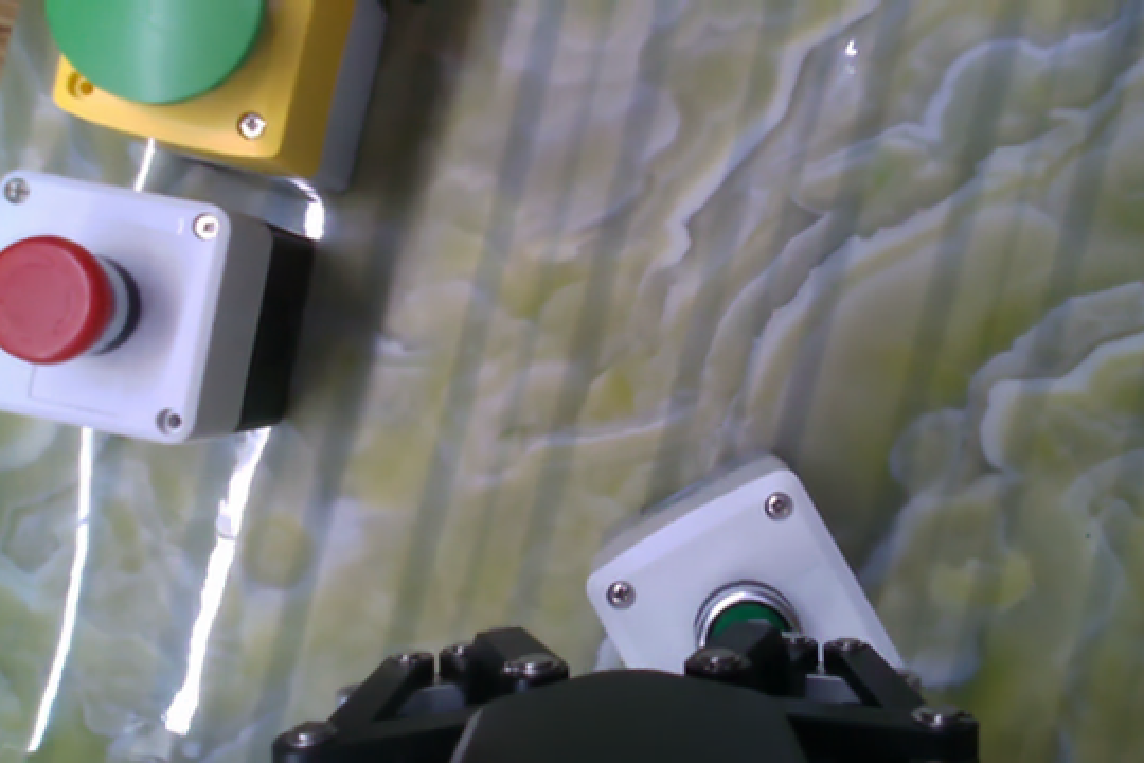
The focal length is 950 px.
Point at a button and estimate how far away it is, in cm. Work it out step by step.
Position in the image: (47, 289)
Endpoints: (47, 238), (47, 363)
Span in pixels = 363 - 238 = 125 px
Physical span ≈ 3.4 cm
Depth = focal length * physical span / span in pixels = 950 * 3.4 / 125 = 25.8 cm
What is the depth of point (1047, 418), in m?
0.341
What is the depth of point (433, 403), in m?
0.348
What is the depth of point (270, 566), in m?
0.350
